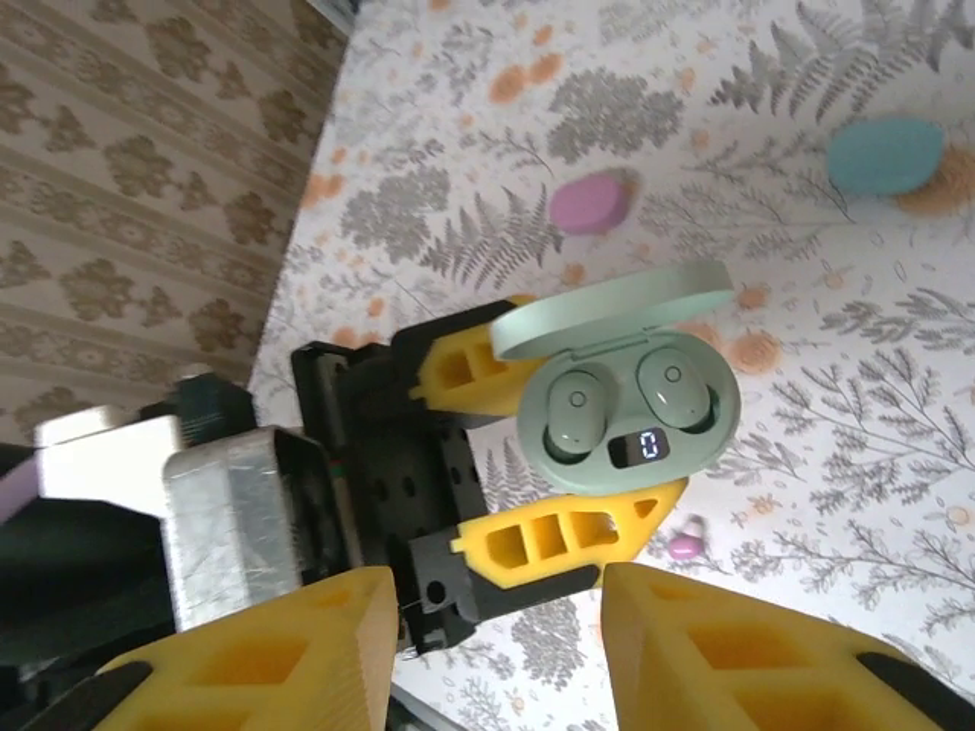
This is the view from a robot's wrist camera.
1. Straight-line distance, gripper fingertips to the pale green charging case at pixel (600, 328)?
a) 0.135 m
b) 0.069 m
b) 0.069 m
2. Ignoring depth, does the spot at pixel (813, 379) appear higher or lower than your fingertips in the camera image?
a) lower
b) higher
b) higher
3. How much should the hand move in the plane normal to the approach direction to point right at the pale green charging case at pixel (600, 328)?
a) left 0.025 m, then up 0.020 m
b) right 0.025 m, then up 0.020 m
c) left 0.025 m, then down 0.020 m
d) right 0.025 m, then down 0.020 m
b) right 0.025 m, then up 0.020 m
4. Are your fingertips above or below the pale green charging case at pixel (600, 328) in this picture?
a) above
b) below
b) below
